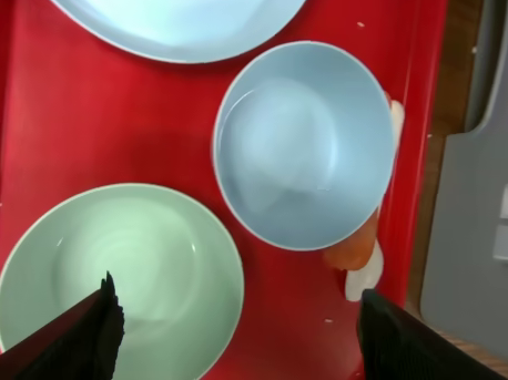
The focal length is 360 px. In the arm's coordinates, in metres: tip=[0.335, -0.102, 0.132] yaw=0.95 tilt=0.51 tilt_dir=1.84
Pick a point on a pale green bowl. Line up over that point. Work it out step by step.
Pale green bowl: at (132, 229)
Going straight down, the gripper lands at: (164, 221)
Gap right in the image ≈ -0.019 m
Gap up in the image ≈ -0.004 m
Image right, in the arm's axes = (cos(yaw), sin(yaw)) = (cos(0.95), sin(0.95)) = (0.582, 0.813)
Image up, in the arm's axes = (-sin(yaw), cos(yaw)) = (-0.813, 0.582)
Move = gap right × image right + gap up × image up = -0.019 × (0.582, 0.813) + (-0.004) × (-0.813, 0.582) = (-0.008, -0.018) m
Target = tip + move = (0.335, -0.102) + (-0.008, -0.018) = (0.327, -0.120) m
Length of the move = √((-0.008)² + (-0.018)²) = 0.01970 m
Lined up already (within 0.02 m)? 0.01970 < 0.02, so yes
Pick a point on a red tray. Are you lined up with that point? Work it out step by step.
Red tray: at (85, 113)
Going straight down, the gripper lands at: (164, 221)
Gap right in the image ≈ -0.046 m
Gap up in the image ≈ 0.066 m
Image right, in the arm's axes = (cos(yaw), sin(yaw)) = (cos(0.95), sin(0.95)) = (0.582, 0.813)
Image up, in the arm's axes = (-sin(yaw), cos(yaw)) = (-0.813, 0.582)
Move = gap right × image right + gap up × image up = -0.046 × (0.582, 0.813) + 0.066 × (-0.813, 0.582) = (-0.080, 0.001) m
Target = tip + move = (0.335, -0.102) + (-0.080, 0.001) = (0.255, -0.101) m
Length of the move = √((-0.080)² + 0.001²) = 0.080 m
Lined up (within 0.02 m)? 0.080 ≥ 0.02, so no
